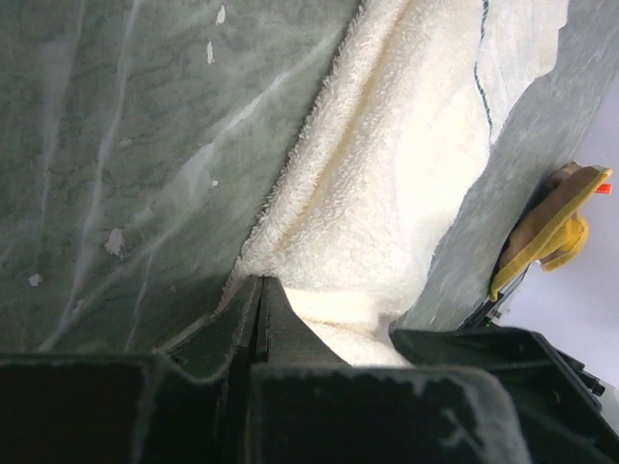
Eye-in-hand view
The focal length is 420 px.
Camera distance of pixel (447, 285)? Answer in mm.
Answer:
Approximately 388 mm
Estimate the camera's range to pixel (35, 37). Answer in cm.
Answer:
Approximately 7.2 cm
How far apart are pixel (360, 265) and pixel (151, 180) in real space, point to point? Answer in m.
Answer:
Approximately 0.087 m
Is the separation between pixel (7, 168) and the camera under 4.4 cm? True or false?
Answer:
False
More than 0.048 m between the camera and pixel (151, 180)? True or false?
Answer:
True
